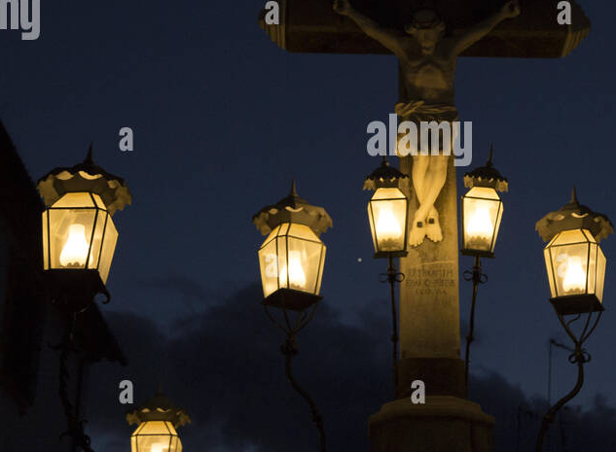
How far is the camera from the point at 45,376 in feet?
56.7

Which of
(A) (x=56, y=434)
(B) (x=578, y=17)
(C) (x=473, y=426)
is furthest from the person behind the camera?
(A) (x=56, y=434)

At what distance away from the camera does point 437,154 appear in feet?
19.7

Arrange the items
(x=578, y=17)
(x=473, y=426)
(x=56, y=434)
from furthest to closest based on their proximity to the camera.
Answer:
1. (x=56, y=434)
2. (x=578, y=17)
3. (x=473, y=426)

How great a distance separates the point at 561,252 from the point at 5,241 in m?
10.3

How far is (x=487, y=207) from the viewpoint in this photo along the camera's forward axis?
6066mm

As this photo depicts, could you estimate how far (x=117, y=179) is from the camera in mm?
6132

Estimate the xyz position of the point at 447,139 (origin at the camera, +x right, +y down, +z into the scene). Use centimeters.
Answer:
(71, -44, 605)

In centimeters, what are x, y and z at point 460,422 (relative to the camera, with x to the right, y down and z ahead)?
(68, 87, 525)

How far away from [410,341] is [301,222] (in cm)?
88

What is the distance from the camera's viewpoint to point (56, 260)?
591cm

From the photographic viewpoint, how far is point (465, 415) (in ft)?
17.2

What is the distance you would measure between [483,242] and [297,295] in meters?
0.98

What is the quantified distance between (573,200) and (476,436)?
1.64 metres

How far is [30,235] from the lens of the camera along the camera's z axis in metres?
15.8

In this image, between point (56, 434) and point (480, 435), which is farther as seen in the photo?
point (56, 434)

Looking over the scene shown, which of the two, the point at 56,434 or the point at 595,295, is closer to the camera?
the point at 595,295

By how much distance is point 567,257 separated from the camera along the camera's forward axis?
19.8 feet

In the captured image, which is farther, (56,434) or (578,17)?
(56,434)

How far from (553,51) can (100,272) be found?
2.87 m

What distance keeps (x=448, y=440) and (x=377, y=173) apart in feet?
4.91

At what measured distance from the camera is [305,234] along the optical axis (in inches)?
239

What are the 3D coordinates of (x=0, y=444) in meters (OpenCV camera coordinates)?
(-3.68, 2.63, 14.85)
